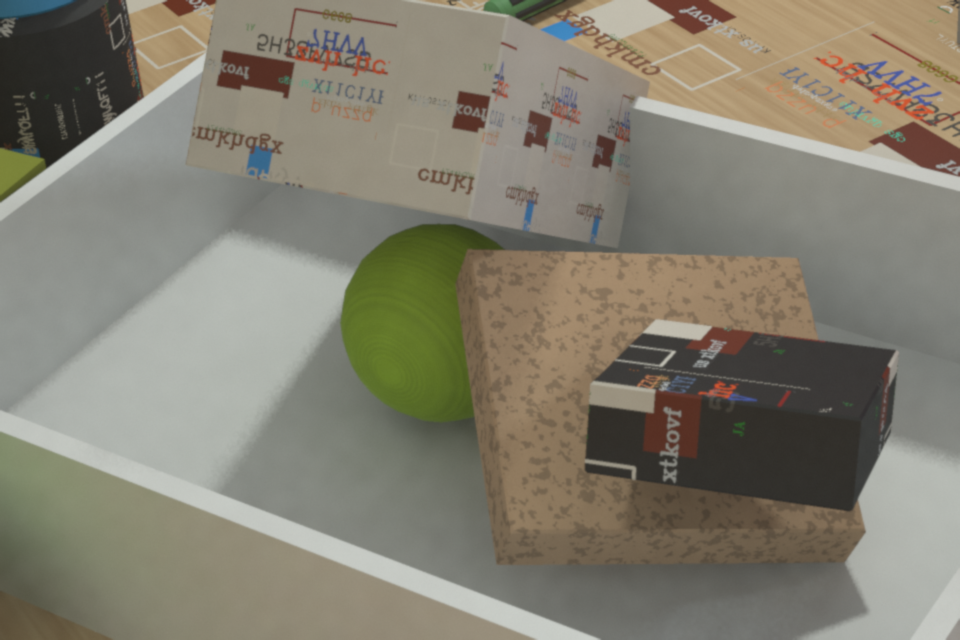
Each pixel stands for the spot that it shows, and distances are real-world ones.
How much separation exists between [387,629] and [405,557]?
0.104m

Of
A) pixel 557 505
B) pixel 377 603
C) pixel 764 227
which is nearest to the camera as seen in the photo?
pixel 377 603

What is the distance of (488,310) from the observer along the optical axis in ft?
2.467

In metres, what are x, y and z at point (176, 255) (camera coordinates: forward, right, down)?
(0.914, -0.118, -0.025)

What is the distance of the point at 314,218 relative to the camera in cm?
93.9

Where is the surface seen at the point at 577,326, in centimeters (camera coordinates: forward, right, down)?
(75.6, 3.1, 0.2)

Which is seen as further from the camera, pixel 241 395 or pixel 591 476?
pixel 241 395

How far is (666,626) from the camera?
2.407 feet

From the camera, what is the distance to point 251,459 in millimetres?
817

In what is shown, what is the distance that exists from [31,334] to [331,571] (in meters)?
0.232

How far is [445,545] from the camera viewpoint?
77.3 cm

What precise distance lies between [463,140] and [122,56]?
283mm

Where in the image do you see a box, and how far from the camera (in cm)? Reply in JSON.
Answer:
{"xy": [542, 407], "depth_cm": 73.5}

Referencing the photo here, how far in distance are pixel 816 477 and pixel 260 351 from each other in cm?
28.1

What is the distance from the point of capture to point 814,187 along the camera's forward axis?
0.823 m

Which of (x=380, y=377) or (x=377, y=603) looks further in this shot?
(x=380, y=377)

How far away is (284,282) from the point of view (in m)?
0.904

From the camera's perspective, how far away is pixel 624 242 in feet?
2.916
